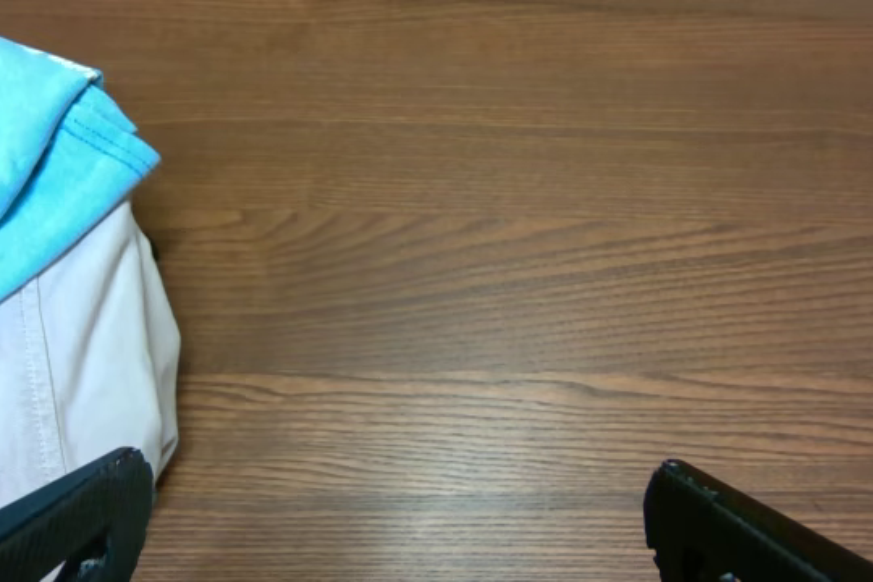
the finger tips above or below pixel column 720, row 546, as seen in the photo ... Above.
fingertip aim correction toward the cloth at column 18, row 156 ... Left by 18.1 cm and up by 2.2 cm.
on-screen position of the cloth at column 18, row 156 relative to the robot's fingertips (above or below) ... Above.
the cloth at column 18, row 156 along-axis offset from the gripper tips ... 17.7 cm.
